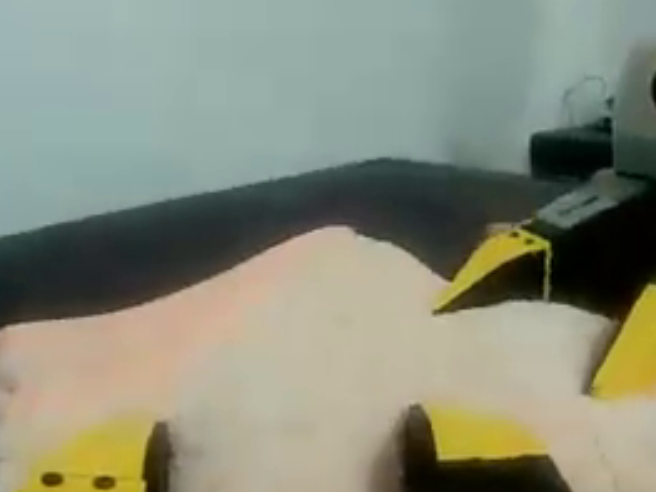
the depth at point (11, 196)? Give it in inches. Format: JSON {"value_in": 14.1}
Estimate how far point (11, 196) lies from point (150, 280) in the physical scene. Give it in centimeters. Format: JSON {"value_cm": 17.9}
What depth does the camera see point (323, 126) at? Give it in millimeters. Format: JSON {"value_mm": 626}
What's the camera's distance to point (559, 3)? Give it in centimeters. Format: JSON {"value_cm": 119.0}
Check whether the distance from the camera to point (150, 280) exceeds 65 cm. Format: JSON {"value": false}
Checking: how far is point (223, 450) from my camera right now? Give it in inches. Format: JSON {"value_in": 4.1}
